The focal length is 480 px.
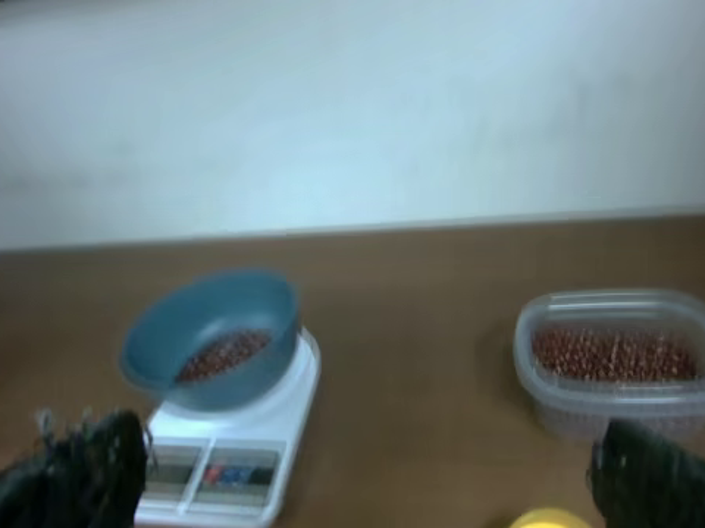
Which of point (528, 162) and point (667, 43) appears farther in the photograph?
point (528, 162)

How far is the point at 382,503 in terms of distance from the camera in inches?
14.92

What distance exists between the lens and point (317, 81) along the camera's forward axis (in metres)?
0.651

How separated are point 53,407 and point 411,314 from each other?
415 millimetres

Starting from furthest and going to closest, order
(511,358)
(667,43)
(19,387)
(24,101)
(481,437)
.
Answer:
(24,101)
(19,387)
(667,43)
(511,358)
(481,437)

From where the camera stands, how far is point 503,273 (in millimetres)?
601

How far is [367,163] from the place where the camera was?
27.72 inches

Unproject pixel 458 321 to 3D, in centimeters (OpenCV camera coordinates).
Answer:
(12.2, 6.6, 54.1)

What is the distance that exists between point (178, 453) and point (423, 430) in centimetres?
22.0

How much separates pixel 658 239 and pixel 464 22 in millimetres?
375

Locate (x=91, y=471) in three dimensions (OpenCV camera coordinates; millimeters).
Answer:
(-42, 34, 79)

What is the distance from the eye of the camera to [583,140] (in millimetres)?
622

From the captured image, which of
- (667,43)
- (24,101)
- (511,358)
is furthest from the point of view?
(24,101)

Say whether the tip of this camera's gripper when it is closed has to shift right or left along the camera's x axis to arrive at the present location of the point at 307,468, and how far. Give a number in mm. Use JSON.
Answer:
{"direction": "left", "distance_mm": 43}

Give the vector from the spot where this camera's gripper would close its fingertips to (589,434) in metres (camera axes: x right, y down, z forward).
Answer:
(0.188, 0.104, 0.281)

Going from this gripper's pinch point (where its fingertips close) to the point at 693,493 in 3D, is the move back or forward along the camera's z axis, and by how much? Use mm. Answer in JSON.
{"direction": "back", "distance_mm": 30}

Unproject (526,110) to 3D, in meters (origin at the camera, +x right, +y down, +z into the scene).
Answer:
(0.230, -0.203, 0.617)

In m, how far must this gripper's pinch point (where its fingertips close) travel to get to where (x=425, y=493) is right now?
0.326

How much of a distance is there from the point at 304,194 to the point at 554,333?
452 mm

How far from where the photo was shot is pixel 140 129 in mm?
747

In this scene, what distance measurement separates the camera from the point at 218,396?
0.398 meters

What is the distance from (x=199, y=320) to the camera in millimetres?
522

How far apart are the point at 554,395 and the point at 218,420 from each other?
286 mm

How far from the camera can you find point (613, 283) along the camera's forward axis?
54.6 centimetres

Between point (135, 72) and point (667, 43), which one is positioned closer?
point (667, 43)

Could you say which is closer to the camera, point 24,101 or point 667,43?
point 667,43

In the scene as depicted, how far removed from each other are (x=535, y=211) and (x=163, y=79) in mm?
573
